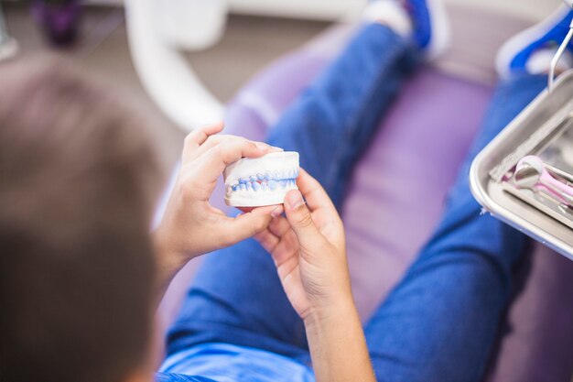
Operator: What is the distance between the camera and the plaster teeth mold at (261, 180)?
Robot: about 25.0 in
